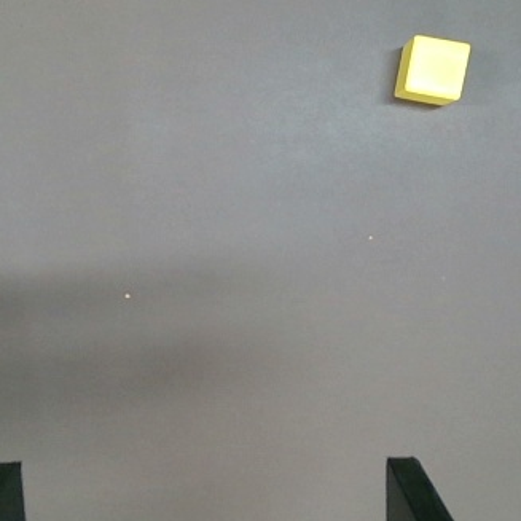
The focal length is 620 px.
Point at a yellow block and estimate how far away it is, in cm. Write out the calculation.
Location: (434, 70)
Opposite edges: (399, 65), (465, 77)
Size in the image = sqrt((465 - 399)^2 + (77 - 65)^2) = 67 px
Real size: about 5.7 cm
Distance = focal length * real size / size in the image = 620 * 5.7 / 67 = 52.7 cm
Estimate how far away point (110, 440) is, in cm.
63.1
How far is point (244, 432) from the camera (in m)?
0.625
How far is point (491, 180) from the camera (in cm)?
58.6
